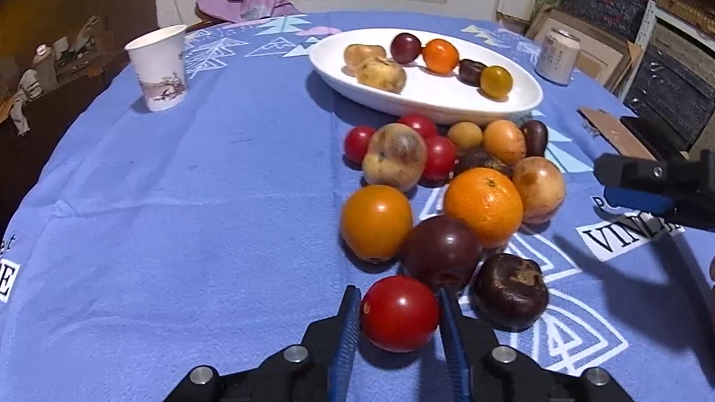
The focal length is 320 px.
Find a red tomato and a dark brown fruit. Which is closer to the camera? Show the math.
Red tomato: at (398, 309), depth ≈ 10.8 cm
Dark brown fruit: at (509, 292), depth ≈ 13.9 cm
Comparison: 10.8 < 13.9
Closer: red tomato
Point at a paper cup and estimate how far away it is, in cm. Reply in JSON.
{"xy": [154, 53], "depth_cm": 20.9}
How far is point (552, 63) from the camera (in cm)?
42.6
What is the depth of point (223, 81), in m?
0.308
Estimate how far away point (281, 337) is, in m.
0.129
